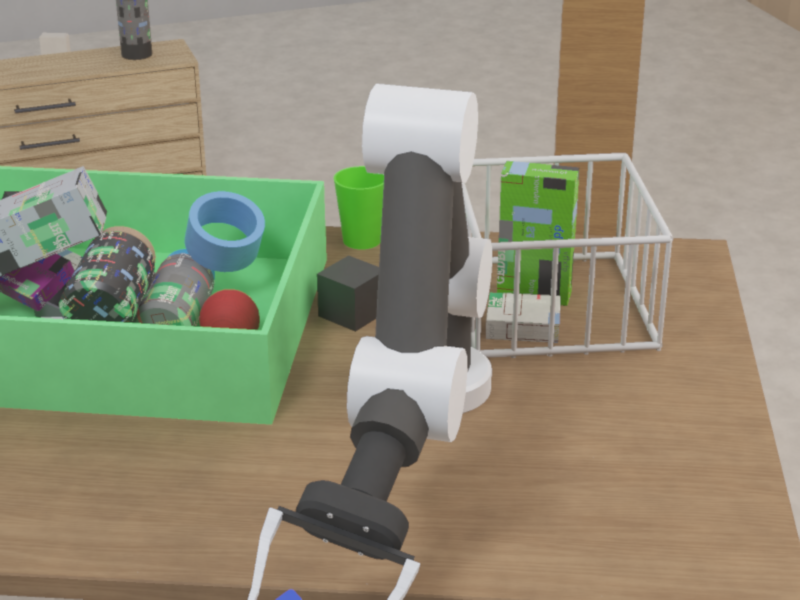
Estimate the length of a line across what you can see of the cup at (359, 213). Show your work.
True span ≈ 11.6 cm
Edge pixels: (359, 166), (359, 248)
Apparent span = 248 - 166 = 82 px
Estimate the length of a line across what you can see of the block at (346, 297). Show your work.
True span ≈ 9.5 cm
Edge pixels: (345, 327), (348, 256)
Apparent span = √((348 - 345)² + (327 - 256)²) = 71 px
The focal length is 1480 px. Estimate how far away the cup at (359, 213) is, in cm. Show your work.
Distance from the camera = focal length × true span / apparent span = 1480 × 11.6 / 82 = 209.4 cm
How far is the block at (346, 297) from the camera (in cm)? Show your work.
Distance from the camera = focal length × true span / apparent span = 1480 × 9.5 / 71 = 198.0 cm
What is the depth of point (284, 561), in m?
1.482
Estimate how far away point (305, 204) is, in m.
1.989
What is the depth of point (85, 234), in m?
1.807
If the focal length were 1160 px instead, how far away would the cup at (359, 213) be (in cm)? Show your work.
Distance from the camera = focal length × true span / apparent span = 1160 × 11.6 / 82 = 164.1 cm
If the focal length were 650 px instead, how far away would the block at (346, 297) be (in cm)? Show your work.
Distance from the camera = focal length × true span / apparent span = 650 × 9.5 / 71 = 87.0 cm
